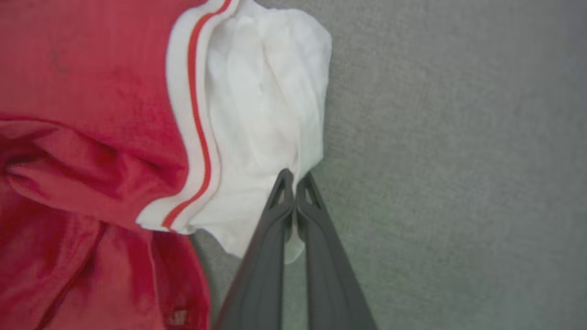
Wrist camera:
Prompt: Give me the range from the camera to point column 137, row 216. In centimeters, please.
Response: 11.8 centimeters

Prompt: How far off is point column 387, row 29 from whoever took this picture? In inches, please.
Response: 6.0 inches

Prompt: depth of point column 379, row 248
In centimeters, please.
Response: 13.5 centimeters

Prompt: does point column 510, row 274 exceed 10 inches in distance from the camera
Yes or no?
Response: No

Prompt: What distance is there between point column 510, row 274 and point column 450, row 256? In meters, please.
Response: 0.050 meters

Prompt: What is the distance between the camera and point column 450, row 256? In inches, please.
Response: 5.5 inches

